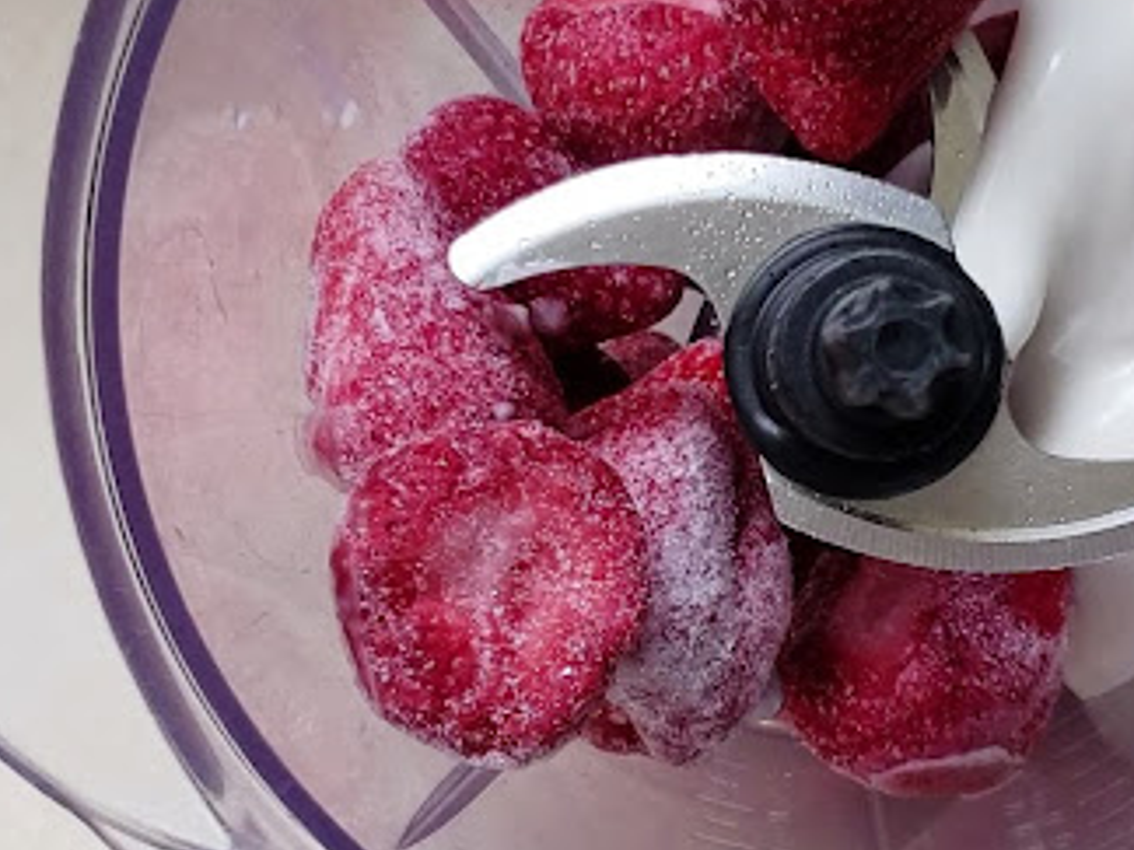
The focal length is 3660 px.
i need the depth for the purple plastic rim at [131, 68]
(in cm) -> 38.3
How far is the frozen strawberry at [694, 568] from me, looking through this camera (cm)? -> 38.2
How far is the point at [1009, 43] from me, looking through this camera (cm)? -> 41.6
